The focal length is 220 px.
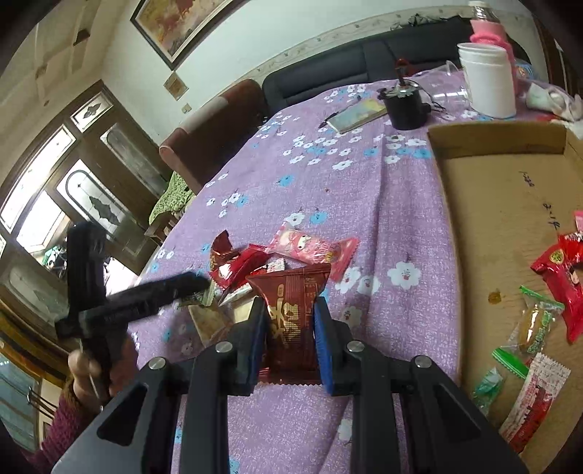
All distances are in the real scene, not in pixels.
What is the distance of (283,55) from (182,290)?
182.4cm

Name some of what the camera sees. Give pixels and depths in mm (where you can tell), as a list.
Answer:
- booklet (357, 115): 344 mm
- cardboard box (492, 219)
- dark red packet (291, 288): 122 mm
- black pot (404, 106): 232 mm
- brown armchair (215, 131): 1318 mm
- pink packet (313, 248): 194 mm

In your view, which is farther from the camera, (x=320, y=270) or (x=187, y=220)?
(x=187, y=220)

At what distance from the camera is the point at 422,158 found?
0.669 feet

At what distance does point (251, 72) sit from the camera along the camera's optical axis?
147.1cm

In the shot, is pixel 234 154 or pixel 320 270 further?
pixel 234 154

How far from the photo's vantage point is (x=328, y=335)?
0.086 meters

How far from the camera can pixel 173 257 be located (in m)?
0.369

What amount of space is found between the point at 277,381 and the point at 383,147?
27.5 cm

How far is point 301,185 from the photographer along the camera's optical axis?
0.294m

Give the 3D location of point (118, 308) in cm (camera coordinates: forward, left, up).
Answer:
(13.7, 13.9, -5.2)

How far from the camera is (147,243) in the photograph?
276.9 cm

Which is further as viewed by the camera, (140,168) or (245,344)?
(140,168)

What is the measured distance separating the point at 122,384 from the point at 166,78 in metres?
2.823

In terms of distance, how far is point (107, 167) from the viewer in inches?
85.64

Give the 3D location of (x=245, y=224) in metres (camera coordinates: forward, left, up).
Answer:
(0.312, 0.063, 0.029)

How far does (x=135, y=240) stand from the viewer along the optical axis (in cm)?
262.9

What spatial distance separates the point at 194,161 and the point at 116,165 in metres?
2.168
